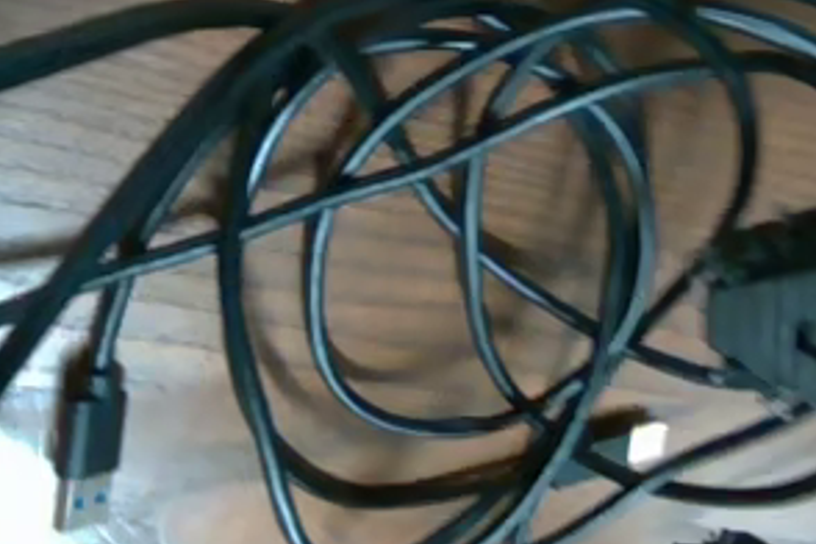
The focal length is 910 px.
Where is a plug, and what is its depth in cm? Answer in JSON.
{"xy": [90, 420], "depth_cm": 19.4}
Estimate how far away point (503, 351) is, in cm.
24.2
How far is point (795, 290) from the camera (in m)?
0.16
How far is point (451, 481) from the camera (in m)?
0.25
